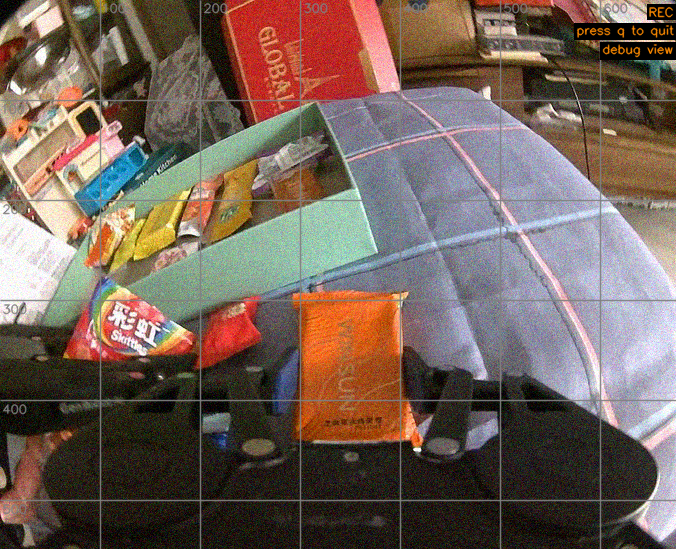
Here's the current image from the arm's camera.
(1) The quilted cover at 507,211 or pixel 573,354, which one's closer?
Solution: Of pixel 573,354 and the quilted cover at 507,211, the one in front from the camera's view is pixel 573,354.
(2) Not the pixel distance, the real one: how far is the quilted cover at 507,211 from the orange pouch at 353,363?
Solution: Taking depth into account, the quilted cover at 507,211 and the orange pouch at 353,363 are 17.6 cm apart.
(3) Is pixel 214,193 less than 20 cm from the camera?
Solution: Nope
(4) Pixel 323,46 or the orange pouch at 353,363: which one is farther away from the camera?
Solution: Between pixel 323,46 and the orange pouch at 353,363, the greater distance from the camera belongs to pixel 323,46.
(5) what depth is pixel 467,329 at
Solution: In camera coordinates, pixel 467,329 has a depth of 16.7 cm.
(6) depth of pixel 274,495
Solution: In this image, the depth of pixel 274,495 is roughly 4.3 cm.
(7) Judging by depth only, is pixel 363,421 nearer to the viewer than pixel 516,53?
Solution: Yep
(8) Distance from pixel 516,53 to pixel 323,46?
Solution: From pixel 323,46 to pixel 516,53 it is 41.4 cm.
